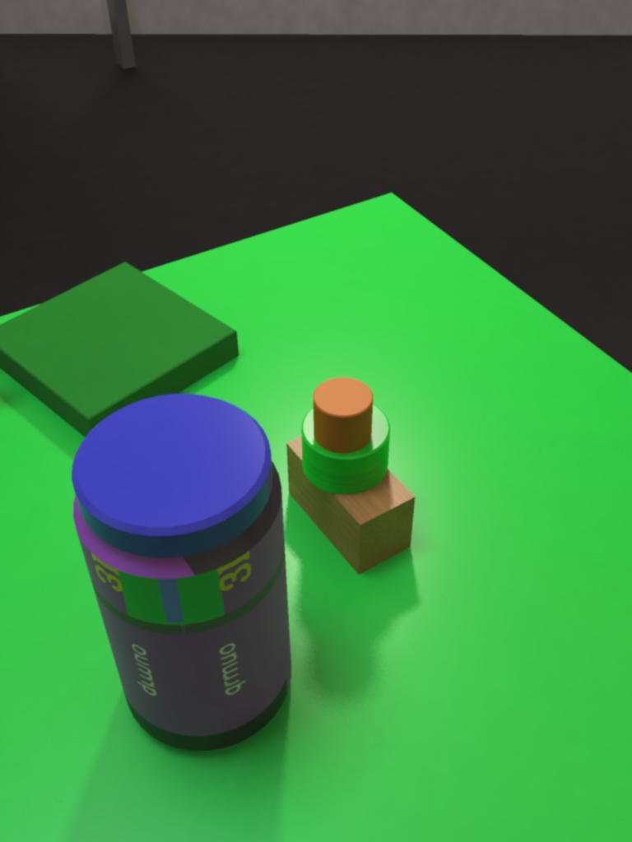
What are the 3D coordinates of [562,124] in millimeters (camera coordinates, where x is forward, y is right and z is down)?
(2581, 699, -842)

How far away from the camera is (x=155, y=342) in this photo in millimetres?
554

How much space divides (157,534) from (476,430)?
27.8 cm

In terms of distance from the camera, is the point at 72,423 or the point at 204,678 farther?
the point at 72,423

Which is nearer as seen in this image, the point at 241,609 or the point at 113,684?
the point at 241,609

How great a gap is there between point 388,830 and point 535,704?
0.285ft

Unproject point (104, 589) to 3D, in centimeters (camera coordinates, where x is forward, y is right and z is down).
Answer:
(31.8, -7.4, 5.9)

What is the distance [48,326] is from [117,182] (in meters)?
1.915

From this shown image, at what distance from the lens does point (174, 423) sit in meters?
0.323

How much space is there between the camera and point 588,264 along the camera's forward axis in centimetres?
206.0

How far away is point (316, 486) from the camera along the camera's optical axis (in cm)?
44.1

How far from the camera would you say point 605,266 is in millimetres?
2052

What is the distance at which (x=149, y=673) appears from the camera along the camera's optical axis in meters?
0.342

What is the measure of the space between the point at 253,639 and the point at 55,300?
32.9cm

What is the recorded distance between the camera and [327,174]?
238.1 cm

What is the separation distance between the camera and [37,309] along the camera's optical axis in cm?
58.0

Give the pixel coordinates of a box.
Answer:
(112, 346)

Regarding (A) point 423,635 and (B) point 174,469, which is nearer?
(B) point 174,469
